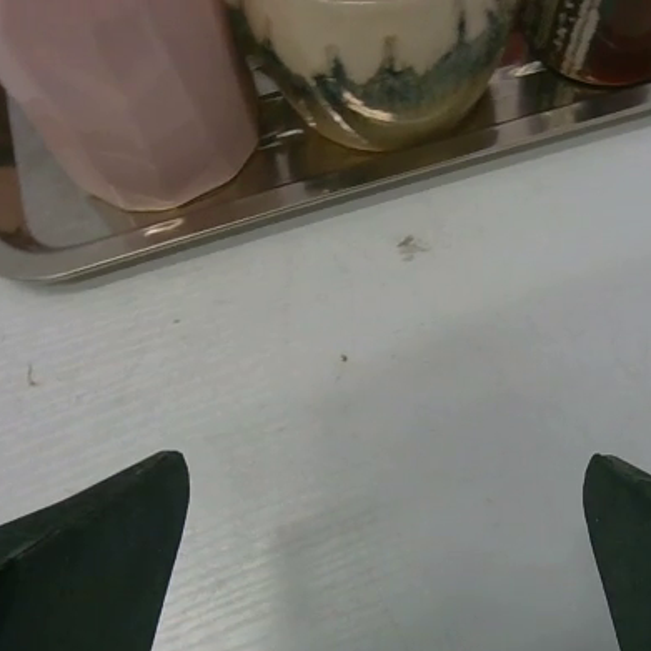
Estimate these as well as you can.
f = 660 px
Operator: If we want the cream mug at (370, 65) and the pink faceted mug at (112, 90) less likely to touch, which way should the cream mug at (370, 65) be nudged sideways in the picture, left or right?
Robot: right
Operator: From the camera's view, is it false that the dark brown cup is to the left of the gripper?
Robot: yes
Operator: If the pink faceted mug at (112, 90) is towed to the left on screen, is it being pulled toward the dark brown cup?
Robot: no
